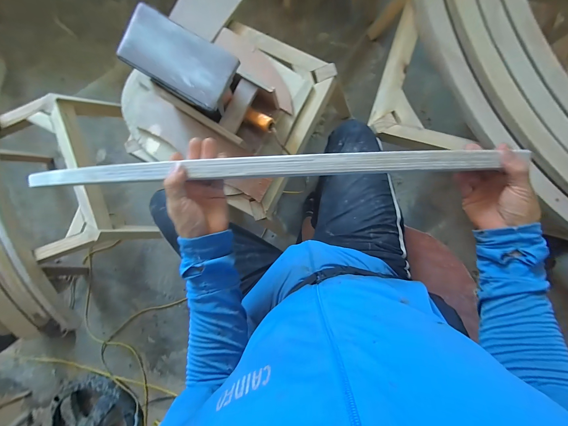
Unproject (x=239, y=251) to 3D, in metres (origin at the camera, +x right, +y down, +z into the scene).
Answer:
(-0.101, 0.086, 0.555)

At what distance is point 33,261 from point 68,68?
3.223ft

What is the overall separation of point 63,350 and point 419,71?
201.4 centimetres

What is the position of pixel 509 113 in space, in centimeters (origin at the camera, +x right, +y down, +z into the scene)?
(47.9, -21.2, 52.4)

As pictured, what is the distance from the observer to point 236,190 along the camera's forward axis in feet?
2.14

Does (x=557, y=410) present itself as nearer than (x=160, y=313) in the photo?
Yes

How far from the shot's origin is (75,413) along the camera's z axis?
112.3cm

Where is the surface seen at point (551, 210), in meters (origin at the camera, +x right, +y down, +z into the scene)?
(0.608, -0.006, 0.561)

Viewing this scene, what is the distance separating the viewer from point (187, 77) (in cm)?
46.4

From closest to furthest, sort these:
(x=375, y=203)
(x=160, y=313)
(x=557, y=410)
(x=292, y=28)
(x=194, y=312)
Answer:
(x=557, y=410) → (x=194, y=312) → (x=375, y=203) → (x=292, y=28) → (x=160, y=313)

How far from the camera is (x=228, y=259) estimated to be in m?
0.35

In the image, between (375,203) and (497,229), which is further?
(375,203)

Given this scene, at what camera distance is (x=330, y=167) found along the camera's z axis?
319mm

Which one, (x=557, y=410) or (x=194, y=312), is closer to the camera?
(x=557, y=410)

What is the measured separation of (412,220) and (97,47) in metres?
1.62

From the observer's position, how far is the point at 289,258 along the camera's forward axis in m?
0.50

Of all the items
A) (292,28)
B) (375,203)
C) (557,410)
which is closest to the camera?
(557,410)

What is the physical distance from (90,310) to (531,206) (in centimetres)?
158.1

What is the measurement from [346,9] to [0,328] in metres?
1.58

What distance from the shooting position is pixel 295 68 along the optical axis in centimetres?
65.1

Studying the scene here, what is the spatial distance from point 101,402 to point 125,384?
0.11 metres

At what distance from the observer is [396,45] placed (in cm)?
63.2

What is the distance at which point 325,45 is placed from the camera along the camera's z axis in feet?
3.34
